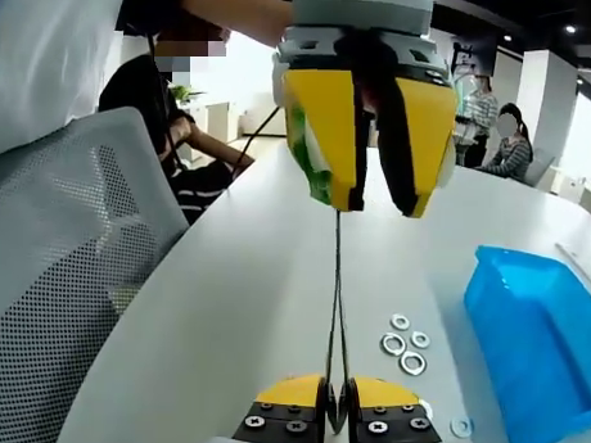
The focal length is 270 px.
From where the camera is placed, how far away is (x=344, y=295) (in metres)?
0.21

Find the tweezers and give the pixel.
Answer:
(338, 289)

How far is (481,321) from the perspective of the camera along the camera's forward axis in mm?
160

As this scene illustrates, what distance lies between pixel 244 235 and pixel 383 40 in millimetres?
224

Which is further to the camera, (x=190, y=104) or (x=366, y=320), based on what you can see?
(x=190, y=104)

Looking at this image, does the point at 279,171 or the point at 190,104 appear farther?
the point at 190,104

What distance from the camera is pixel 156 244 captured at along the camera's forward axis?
0.865 feet

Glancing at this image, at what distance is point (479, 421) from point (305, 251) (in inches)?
8.22

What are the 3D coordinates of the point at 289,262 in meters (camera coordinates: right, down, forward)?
(-0.006, 0.037, 0.244)

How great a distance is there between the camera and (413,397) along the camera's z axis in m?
0.08

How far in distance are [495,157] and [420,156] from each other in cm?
242.3

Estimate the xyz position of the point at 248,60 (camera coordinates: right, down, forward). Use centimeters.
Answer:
(-86.9, -266.7, 391.5)

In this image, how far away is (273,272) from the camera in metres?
0.23

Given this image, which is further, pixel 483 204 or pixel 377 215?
pixel 483 204

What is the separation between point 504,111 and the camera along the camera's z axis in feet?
5.07

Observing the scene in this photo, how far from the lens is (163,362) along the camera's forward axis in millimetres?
142

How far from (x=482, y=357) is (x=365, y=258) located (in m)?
0.14

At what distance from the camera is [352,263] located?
24.6 centimetres
